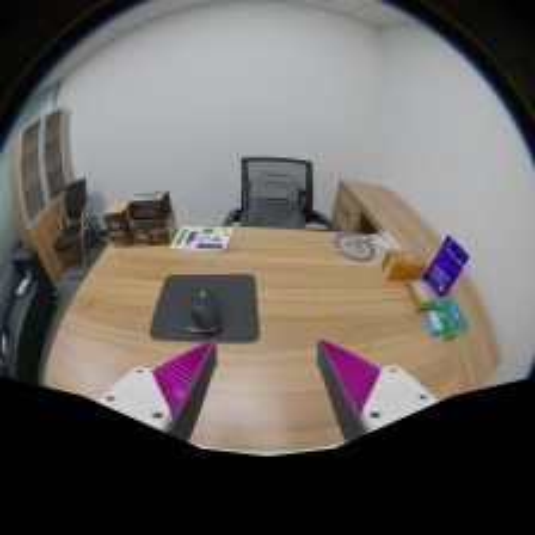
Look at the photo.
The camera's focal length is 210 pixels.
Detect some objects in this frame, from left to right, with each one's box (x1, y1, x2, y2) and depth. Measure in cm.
brown cardboard box: [103, 201, 134, 246]; 55.5 cm
brown cardboard box: [129, 210, 177, 246]; 61.4 cm
black mouse pad: [150, 275, 260, 342]; 52.3 cm
white printed paper: [170, 227, 232, 251]; 70.3 cm
black computer mouse: [189, 291, 222, 334]; 44.2 cm
black office chair: [222, 158, 339, 232]; 106.6 cm
wooden cabinet: [332, 182, 380, 234]; 123.6 cm
brown cardboard box: [382, 251, 428, 282]; 55.9 cm
small brown package: [404, 279, 437, 310]; 50.8 cm
small light blue packet: [425, 310, 442, 334]; 44.8 cm

